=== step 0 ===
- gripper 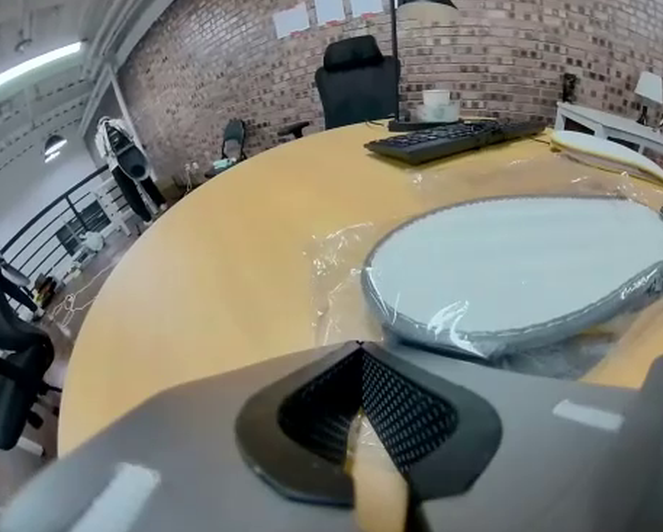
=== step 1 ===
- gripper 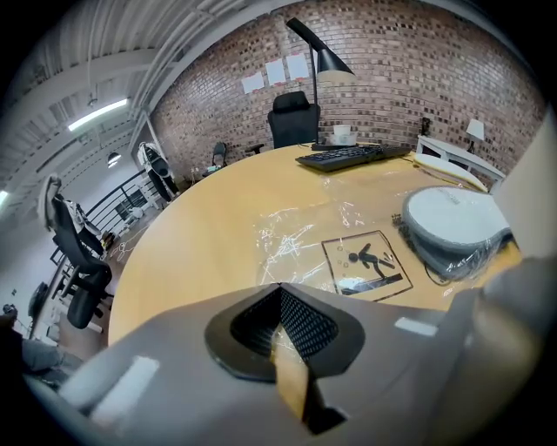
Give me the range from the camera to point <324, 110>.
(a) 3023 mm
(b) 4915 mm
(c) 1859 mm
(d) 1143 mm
d
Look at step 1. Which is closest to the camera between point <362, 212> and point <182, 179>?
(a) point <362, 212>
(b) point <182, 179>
a
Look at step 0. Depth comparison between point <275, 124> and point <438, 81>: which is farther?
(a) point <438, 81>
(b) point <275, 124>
b
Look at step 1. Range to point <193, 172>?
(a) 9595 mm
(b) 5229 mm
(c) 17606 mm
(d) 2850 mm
d
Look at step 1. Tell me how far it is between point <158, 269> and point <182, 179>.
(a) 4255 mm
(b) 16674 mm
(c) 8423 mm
a
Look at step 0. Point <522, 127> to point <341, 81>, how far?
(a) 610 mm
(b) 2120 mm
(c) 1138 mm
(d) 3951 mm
c
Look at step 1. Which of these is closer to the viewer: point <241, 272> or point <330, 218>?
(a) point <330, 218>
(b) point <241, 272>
b
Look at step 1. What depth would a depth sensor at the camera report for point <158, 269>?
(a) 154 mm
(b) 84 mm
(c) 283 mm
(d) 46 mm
a
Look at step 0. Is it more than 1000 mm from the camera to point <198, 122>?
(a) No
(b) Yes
b
